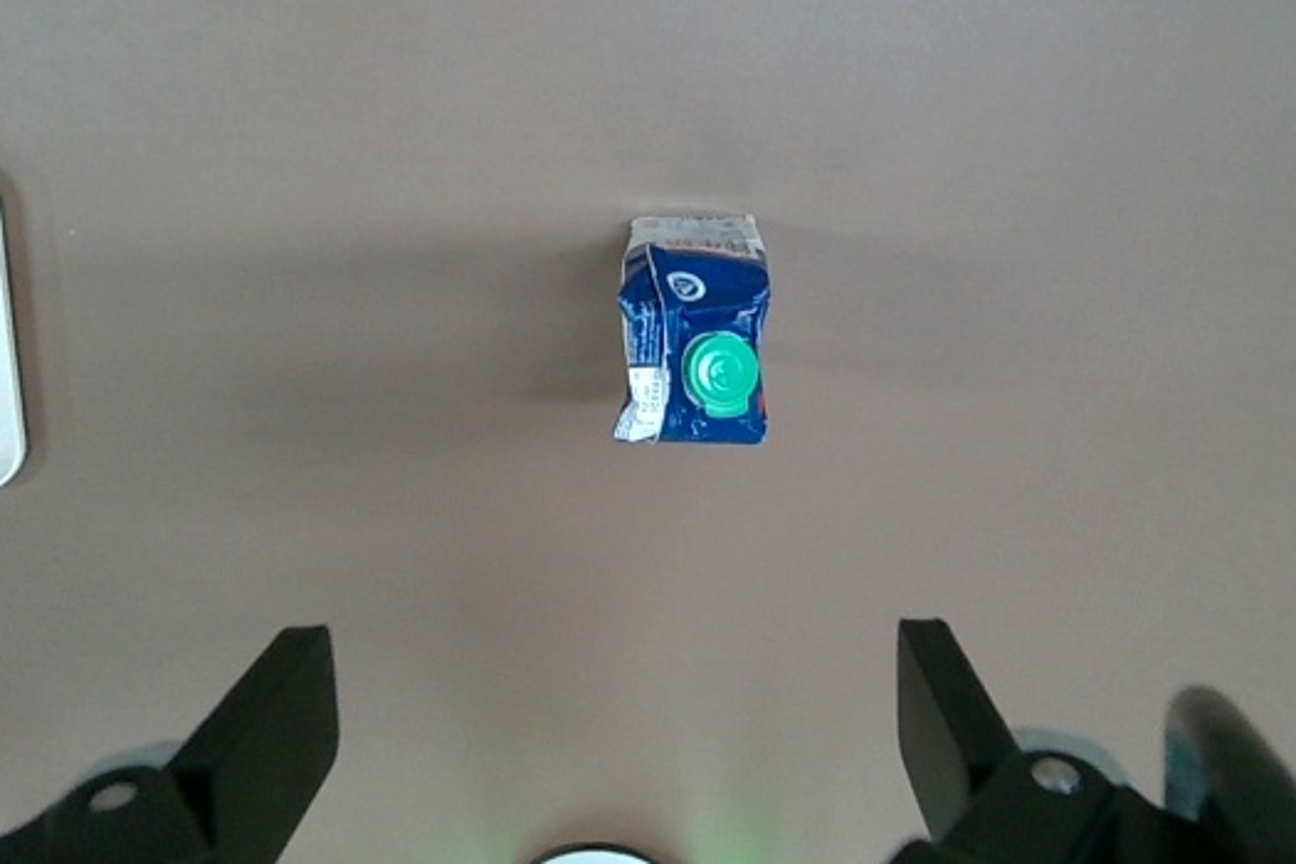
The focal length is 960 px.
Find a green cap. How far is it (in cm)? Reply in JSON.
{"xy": [719, 366], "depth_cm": 40.1}
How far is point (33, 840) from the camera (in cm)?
10.4
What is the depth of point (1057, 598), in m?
0.643
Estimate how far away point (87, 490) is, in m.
0.629
